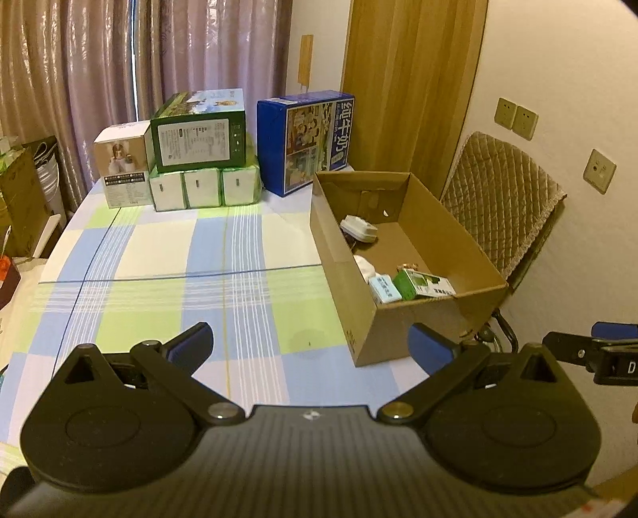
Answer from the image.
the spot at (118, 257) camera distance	509 mm
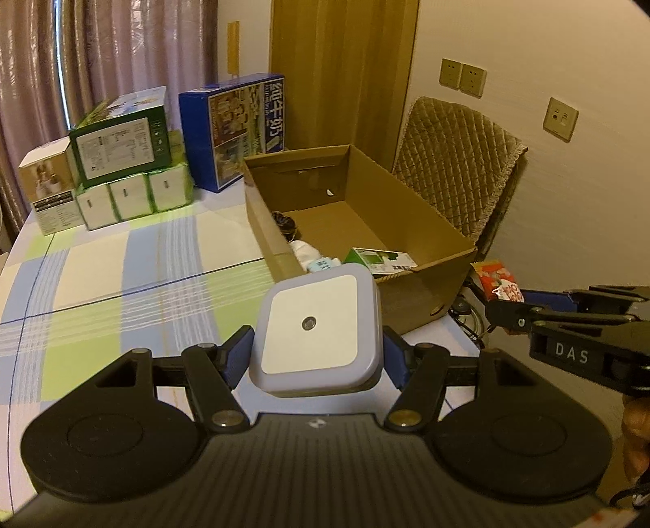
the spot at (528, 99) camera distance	563 mm
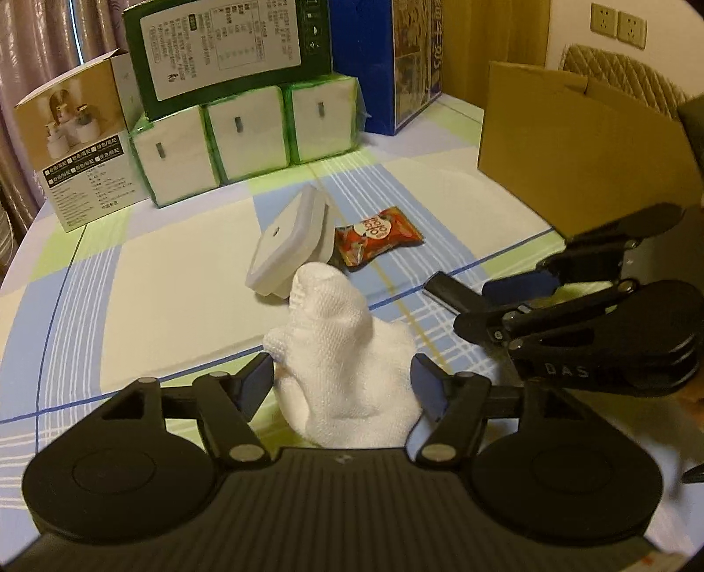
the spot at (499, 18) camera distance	537 mm
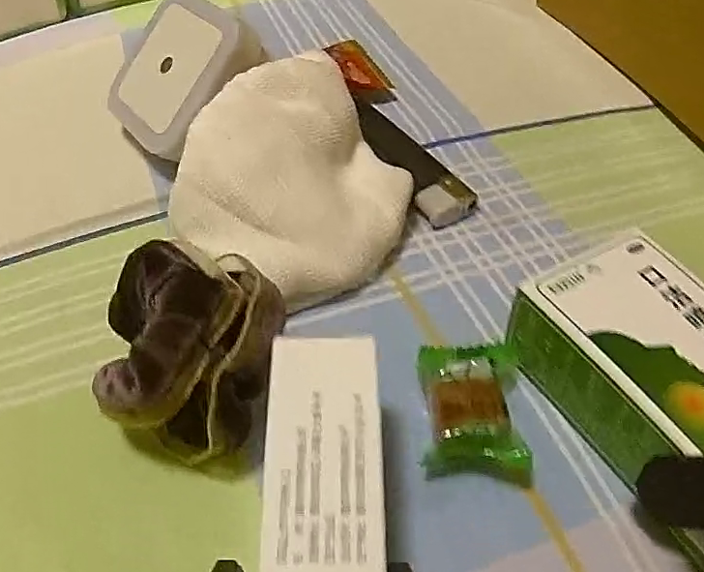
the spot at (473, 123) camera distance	324 mm
